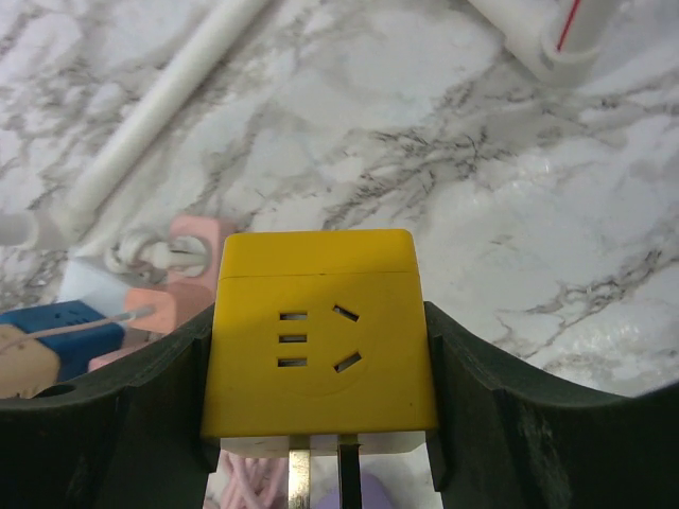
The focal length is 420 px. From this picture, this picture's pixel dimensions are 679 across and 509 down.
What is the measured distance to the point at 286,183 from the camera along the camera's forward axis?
31.7 centimetres

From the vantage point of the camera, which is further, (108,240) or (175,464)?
(108,240)

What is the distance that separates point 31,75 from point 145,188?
0.576 feet

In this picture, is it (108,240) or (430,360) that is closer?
(430,360)

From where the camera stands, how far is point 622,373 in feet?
0.830

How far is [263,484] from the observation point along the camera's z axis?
0.302m

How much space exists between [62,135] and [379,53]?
0.304 metres

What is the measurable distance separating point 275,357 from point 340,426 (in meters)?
0.024

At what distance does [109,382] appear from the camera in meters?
0.079

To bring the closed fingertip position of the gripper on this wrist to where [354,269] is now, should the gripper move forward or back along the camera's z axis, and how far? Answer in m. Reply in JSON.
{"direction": "back", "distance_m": 0.029}

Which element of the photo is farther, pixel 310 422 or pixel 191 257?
pixel 191 257

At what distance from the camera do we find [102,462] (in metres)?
0.064

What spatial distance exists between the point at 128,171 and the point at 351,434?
0.342 meters

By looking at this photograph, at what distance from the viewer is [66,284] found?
346 millimetres

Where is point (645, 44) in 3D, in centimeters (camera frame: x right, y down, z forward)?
(17.9, -12.6, 24.4)

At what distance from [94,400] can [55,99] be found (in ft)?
1.408

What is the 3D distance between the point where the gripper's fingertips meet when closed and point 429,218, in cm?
15.8

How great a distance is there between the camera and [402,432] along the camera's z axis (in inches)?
3.95

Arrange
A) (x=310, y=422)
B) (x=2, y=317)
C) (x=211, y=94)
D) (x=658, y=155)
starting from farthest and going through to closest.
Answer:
1. (x=211, y=94)
2. (x=2, y=317)
3. (x=658, y=155)
4. (x=310, y=422)

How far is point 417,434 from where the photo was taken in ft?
0.340

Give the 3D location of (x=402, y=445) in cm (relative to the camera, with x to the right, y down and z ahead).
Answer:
(1.7, 5.4, 11.8)

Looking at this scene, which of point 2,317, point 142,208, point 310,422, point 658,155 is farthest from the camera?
point 142,208

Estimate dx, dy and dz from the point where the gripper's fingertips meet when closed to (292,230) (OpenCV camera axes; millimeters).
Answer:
(-32, -39, 168)

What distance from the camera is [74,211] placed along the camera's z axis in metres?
0.349

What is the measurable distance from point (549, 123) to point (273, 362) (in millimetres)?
241

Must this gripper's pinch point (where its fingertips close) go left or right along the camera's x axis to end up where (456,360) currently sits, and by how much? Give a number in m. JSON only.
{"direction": "right", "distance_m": 0.032}

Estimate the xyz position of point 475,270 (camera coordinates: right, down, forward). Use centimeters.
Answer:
(8.9, 0.9, 27.8)
